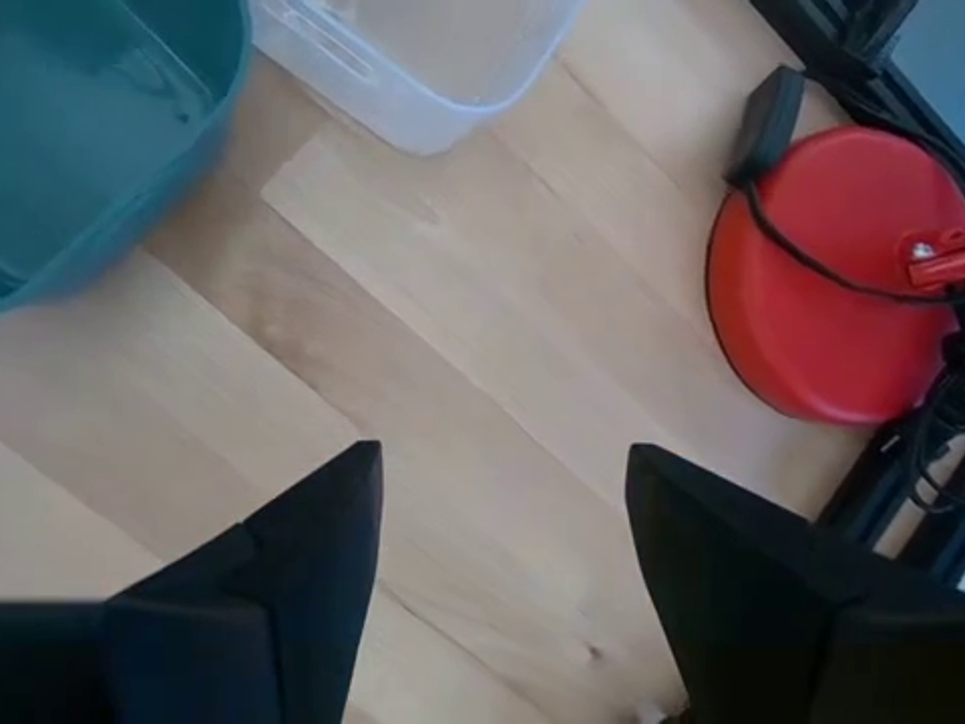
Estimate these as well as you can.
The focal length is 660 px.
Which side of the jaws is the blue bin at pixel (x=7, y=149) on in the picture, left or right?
Left.
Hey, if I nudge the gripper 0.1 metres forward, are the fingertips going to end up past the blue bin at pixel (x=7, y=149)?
No.
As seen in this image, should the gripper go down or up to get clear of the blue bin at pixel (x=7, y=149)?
Down.
